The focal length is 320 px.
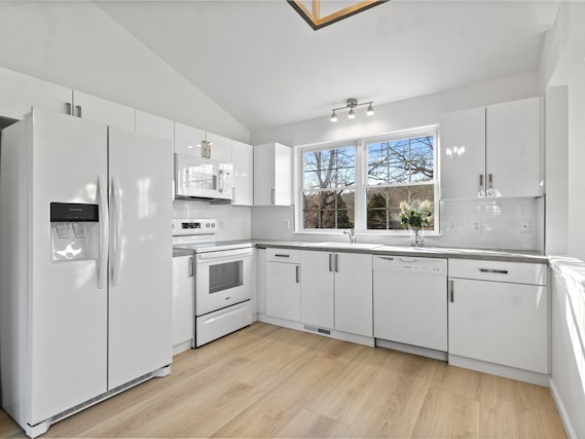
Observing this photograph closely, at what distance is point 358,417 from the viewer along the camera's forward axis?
6.21 ft

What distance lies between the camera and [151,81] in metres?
3.23

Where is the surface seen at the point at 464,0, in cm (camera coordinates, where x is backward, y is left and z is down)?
(-221, -118, -150)

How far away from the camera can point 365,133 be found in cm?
363

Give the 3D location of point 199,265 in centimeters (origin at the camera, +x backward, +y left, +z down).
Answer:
(-291, 83, 41)

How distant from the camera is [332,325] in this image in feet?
10.2

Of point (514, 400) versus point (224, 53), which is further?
point (224, 53)

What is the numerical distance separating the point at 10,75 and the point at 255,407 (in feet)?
8.54

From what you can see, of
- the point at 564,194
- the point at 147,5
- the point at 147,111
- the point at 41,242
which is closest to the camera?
the point at 41,242

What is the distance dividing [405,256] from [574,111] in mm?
1569

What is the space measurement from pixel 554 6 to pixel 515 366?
2.44 metres

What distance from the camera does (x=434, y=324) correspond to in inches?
103

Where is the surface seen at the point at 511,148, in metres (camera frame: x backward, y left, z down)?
(-2.53, -1.73, -0.56)

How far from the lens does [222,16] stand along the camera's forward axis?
267 cm

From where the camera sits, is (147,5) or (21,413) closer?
(21,413)

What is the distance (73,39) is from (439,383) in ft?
12.8

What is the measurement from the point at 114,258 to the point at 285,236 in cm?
238

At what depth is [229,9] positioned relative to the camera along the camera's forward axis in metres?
2.60

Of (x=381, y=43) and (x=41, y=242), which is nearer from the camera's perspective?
(x=41, y=242)

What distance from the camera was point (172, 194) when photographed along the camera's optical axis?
2426mm

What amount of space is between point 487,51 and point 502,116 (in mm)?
531

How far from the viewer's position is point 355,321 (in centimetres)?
299

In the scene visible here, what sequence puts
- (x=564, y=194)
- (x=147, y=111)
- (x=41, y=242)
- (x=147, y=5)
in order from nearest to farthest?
(x=41, y=242), (x=564, y=194), (x=147, y=5), (x=147, y=111)
